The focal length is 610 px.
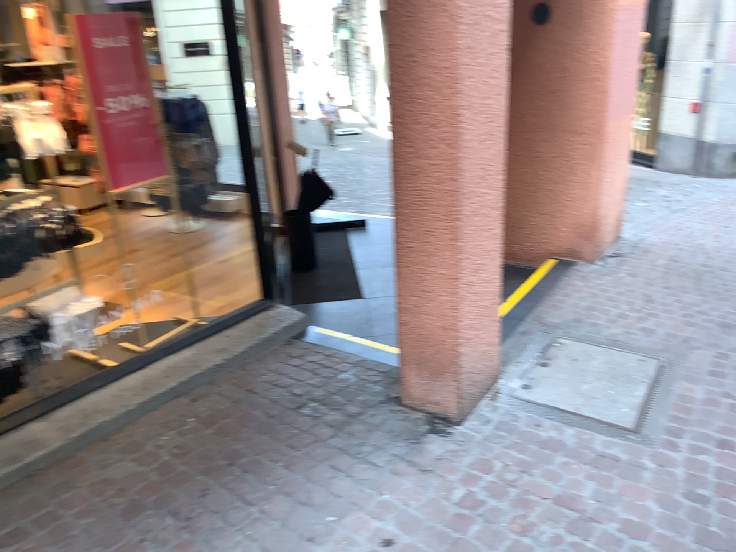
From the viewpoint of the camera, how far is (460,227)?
2.33 metres

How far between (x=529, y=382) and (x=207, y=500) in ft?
5.42

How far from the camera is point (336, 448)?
2490 mm

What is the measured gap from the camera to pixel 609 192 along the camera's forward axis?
455 centimetres

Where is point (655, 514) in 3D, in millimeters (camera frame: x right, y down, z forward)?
(1018, 826, 2111)

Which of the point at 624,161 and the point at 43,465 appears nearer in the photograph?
the point at 43,465

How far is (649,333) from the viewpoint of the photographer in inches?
138

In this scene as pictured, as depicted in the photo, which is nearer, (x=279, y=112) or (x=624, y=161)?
(x=279, y=112)

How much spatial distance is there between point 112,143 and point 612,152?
11.1 feet

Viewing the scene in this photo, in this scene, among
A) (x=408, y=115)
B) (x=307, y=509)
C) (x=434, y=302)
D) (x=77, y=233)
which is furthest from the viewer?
(x=77, y=233)

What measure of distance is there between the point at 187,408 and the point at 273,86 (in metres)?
1.73

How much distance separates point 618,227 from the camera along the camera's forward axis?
4781 mm

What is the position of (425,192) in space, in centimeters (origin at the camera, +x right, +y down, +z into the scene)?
(25, -33, 240)

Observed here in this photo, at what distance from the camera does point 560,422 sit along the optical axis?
2.68 m

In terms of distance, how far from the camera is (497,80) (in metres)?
2.13

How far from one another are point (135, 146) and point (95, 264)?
145 centimetres

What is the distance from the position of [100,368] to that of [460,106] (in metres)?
1.97

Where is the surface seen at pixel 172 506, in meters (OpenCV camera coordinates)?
(-0.67, 0.81, 2.16)

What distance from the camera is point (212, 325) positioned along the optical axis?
3455 millimetres

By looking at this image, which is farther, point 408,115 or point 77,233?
point 77,233

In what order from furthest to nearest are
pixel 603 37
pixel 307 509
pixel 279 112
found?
pixel 603 37, pixel 279 112, pixel 307 509

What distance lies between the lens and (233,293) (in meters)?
4.91

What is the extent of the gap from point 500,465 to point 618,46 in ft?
10.2
